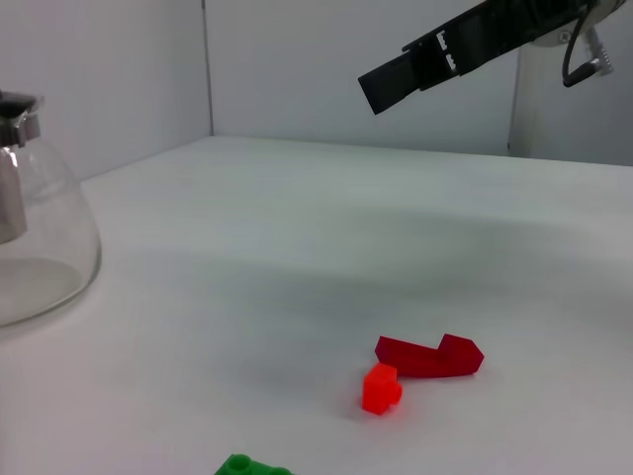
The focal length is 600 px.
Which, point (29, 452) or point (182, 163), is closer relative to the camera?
point (29, 452)

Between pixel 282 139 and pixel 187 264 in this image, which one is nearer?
pixel 187 264

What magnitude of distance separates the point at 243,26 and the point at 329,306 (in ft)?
1.742

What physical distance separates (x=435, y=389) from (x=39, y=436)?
0.172 meters

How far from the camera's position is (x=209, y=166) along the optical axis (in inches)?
26.49

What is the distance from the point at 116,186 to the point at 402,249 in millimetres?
310

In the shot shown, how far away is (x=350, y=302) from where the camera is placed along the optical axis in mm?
361

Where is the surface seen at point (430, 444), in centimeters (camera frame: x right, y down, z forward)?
(4.8, 8.1, 24.4)

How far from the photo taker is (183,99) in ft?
2.499

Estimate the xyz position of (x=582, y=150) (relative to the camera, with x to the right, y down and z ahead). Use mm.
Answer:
(326, -110, 730)

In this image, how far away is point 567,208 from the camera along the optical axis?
524 millimetres

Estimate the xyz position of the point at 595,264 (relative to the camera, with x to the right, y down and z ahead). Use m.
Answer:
(0.193, 0.015, 0.411)

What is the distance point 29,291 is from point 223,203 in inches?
9.04

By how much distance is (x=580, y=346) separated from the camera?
312 millimetres

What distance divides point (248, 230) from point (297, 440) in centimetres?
25.4

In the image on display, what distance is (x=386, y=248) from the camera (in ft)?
1.448

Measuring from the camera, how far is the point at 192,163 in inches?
26.91

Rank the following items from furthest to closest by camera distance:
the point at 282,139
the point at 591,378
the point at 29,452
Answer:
the point at 282,139 > the point at 591,378 > the point at 29,452

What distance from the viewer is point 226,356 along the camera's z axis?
1.001 ft

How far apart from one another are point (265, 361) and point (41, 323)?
0.135m

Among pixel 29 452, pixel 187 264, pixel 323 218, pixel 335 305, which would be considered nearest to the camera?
pixel 29 452

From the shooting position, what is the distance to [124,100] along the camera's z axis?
65.5 centimetres

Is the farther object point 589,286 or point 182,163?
point 182,163
